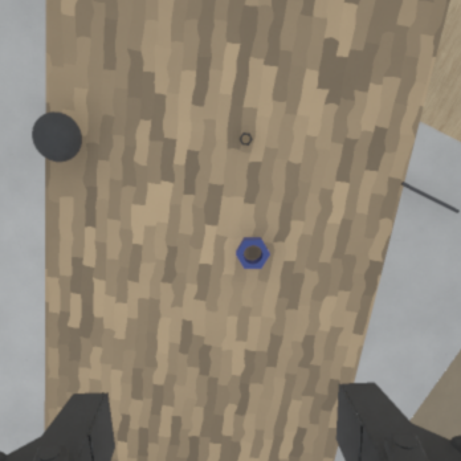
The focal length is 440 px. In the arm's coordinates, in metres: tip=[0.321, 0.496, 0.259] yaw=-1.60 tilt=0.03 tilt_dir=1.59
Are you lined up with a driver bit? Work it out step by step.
Driver bit: at (429, 198)
Going straight down, the gripper lands at: (224, 233)
Gap right in the picture ≈ 0.173 m
Gap up in the picture ≈ 0.023 m
Picture right, in the arm's axes = (cos(yaw), sin(yaw)) = (cos(-1.60), sin(-1.60)) = (-0.029, -1.000)
Picture up, in the arm's axes = (-sin(yaw), cos(yaw)) = (1.000, -0.029)
Move = gap right × picture right + gap up × picture up = 0.173 × (-0.029, -1.000) + 0.023 × (1.000, -0.029) = (0.018, -0.174) m
New position = tip + move = (0.321, 0.496) + (0.018, -0.174) = (0.339, 0.322) m
Length of the move = √(0.018² + (-0.174)²) = 0.175 m
Lined up (within 0.02 m)? 0.175 ≥ 0.02, so no
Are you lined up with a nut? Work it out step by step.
Nut: at (258, 260)
Going straight down, the gripper lands at: (224, 233)
Gap right in the picture ≈ 0.030 m
Gap up in the picture ≈ -0.023 m
Picture right, in the arm's axes = (cos(yaw), sin(yaw)) = (cos(-1.60), sin(-1.60)) = (-0.029, -1.000)
Picture up, in the arm's axes = (-sin(yaw), cos(yaw)) = (1.000, -0.029)
Move = gap right × picture right + gap up × picture up = 0.030 × (-0.029, -1.000) + (-0.023) × (1.000, -0.029) = (-0.024, -0.029) m
New position = tip + move = (0.321, 0.496) + (-0.024, -0.029) = (0.297, 0.467) m
Length of the move = √((-0.024)² + (-0.029)²) = 0.038 m
Lined up (within 0.02 m)? 0.038 ≥ 0.02, so no
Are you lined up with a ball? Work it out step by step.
Ball: at (57, 137)
Going straight down, the gripper lands at: (224, 233)
Gap right in the picture ≈ -0.123 m
Gap up in the picture ≈ 0.086 m
Picture right, in the arm's axes = (cos(yaw), sin(yaw)) = (cos(-1.60), sin(-1.60)) = (-0.029, -1.000)
Picture up, in the arm's axes = (-sin(yaw), cos(yaw)) = (1.000, -0.029)
Move = gap right × picture right + gap up × picture up = -0.123 × (-0.029, -1.000) + 0.086 × (1.000, -0.029) = (0.090, 0.121) m
New position = tip + move = (0.321, 0.496) + (0.090, 0.121) = (0.411, 0.617) m
Length of the move = √(0.090² + 0.121²) = 0.151 m
Lined up (within 0.02 m)? 0.151 ≥ 0.02, so no
